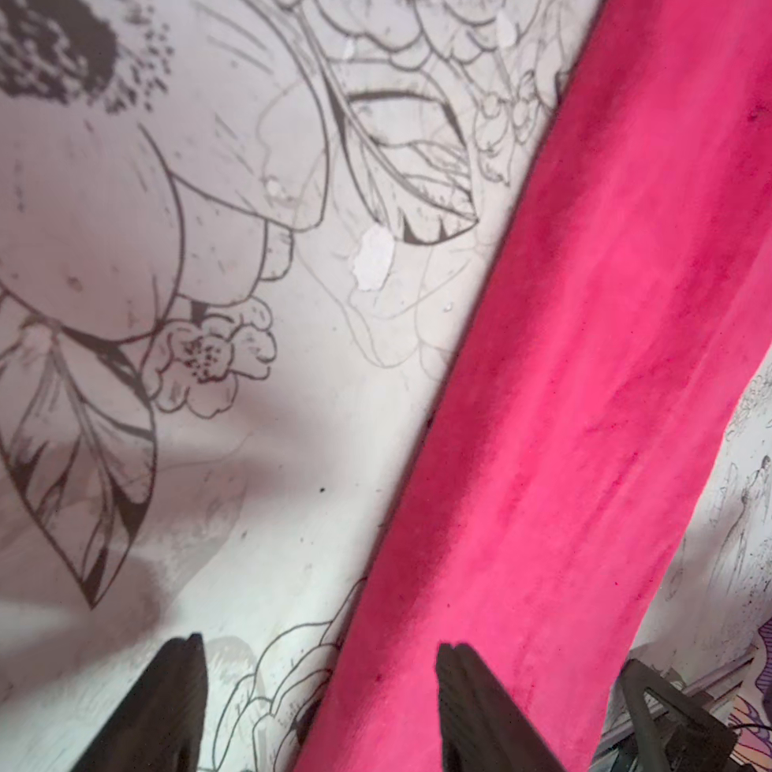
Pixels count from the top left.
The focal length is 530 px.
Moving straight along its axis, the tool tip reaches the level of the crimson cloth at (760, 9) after 10.7 cm.
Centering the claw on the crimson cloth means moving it 11.8 cm to the right and 10.5 cm up.
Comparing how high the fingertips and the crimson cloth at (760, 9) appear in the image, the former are lower.
